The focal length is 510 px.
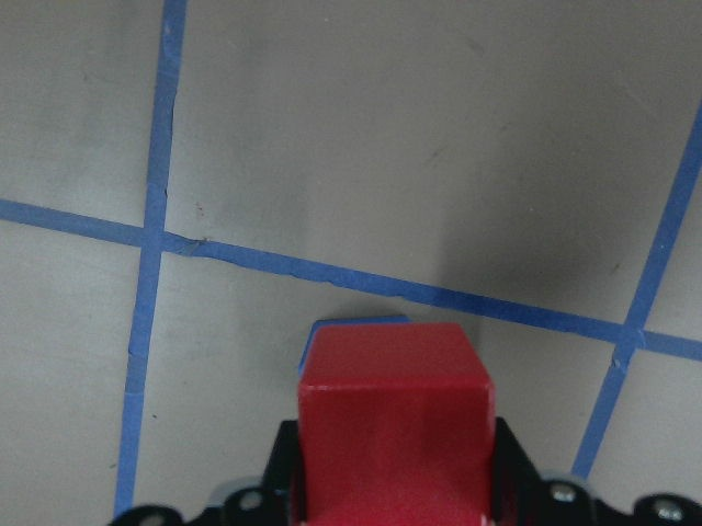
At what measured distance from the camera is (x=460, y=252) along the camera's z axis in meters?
0.242

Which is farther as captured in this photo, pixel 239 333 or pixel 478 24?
pixel 239 333

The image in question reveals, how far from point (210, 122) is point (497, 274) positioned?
0.496 ft

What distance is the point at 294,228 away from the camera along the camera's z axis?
0.242 meters

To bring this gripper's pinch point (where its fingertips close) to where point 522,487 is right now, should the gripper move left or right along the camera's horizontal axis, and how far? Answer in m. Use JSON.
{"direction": "right", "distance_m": 0.027}

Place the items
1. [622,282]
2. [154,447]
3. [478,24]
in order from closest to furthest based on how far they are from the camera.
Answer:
[478,24] → [622,282] → [154,447]

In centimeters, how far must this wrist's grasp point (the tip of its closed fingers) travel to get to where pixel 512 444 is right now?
4.0

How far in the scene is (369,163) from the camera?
0.233 meters

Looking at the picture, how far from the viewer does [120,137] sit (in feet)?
0.767

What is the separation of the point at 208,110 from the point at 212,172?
0.028 meters

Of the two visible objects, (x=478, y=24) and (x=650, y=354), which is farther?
(x=650, y=354)

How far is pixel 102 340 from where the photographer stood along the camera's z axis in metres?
0.259

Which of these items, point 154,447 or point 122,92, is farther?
point 154,447

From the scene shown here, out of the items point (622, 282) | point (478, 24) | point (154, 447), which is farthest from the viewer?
point (154, 447)

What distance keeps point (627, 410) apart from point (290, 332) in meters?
0.176

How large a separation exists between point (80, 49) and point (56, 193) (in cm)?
6.7

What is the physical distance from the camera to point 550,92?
0.733 ft

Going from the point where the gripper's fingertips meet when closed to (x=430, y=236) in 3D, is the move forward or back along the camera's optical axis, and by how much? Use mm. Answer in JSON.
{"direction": "forward", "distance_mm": 81}

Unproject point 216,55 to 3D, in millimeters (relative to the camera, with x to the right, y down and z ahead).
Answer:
(-60, -91, 224)

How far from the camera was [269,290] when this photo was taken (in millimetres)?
250

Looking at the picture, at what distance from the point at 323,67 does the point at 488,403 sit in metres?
0.161

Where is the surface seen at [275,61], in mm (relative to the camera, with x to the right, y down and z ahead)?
(-34, -88, 224)

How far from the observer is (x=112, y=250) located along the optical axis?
0.247 meters

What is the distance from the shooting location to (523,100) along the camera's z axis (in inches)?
8.84

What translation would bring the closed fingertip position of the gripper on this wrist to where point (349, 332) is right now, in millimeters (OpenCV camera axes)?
(-13, -34, 10)

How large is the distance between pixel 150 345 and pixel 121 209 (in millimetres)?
70

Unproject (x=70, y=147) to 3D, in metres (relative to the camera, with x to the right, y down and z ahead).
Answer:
(-0.131, -0.054, 0.236)
